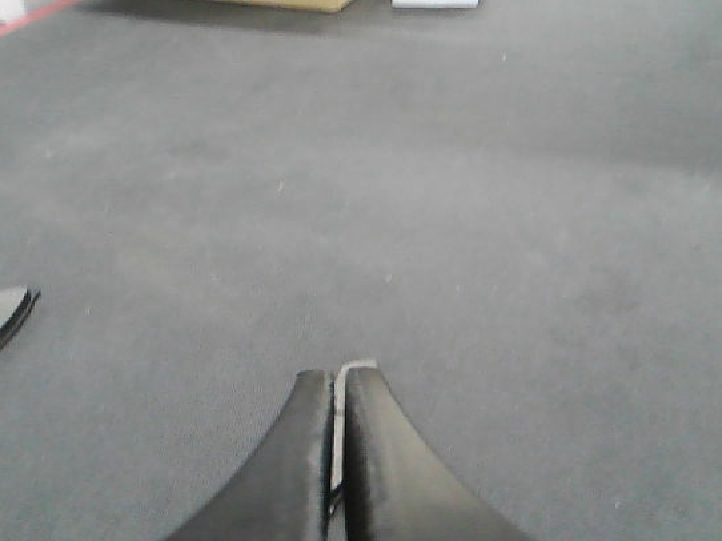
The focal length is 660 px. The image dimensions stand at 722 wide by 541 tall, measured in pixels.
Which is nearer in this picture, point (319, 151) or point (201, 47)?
point (319, 151)

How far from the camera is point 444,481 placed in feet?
0.27

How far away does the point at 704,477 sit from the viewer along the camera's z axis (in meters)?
0.39

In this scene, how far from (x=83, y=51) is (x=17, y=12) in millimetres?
290

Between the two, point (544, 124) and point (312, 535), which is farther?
point (544, 124)

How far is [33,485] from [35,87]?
65.6 centimetres

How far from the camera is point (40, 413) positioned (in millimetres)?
436

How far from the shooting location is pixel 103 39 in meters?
1.02

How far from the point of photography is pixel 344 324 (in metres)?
0.49

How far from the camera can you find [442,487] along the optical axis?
0.08 meters

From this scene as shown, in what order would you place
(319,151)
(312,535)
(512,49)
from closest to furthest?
(312,535)
(319,151)
(512,49)

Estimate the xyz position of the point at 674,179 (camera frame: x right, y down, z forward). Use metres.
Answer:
(0.301, -0.088, 0.647)

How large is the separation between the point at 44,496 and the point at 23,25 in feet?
3.18

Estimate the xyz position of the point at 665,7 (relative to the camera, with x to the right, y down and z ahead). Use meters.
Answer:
(0.477, -0.414, 1.051)

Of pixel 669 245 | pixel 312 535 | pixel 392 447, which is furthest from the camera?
pixel 669 245

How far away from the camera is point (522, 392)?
440 millimetres

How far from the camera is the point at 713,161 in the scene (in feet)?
2.20

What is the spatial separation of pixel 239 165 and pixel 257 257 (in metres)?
0.17

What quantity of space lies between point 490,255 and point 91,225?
1.196 feet

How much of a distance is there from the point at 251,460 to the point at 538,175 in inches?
24.36

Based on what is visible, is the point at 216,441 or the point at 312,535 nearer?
the point at 312,535

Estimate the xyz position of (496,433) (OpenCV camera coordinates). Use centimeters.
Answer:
(8.3, 10.1, 41.5)

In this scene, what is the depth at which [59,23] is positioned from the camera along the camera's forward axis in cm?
108.9
